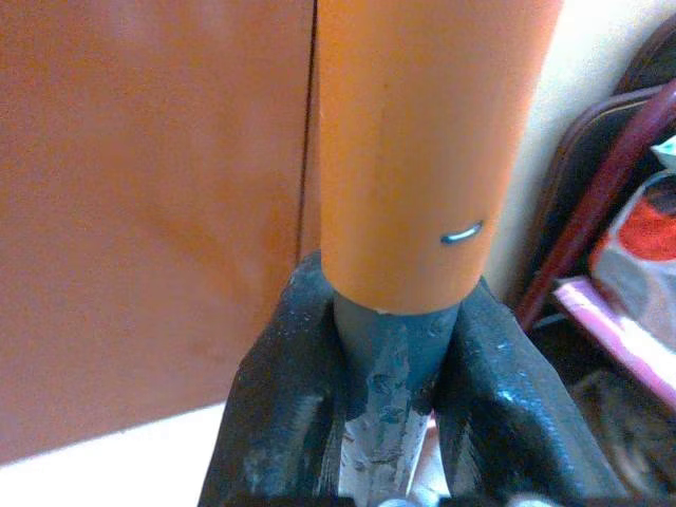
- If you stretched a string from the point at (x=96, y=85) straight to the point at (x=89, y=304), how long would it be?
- 30.5 cm
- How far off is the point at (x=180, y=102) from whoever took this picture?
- 47.1 cm
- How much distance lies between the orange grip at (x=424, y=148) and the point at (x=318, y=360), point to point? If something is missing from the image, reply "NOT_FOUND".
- 3.4 cm
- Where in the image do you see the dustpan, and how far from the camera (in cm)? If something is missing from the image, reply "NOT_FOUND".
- NOT_FOUND
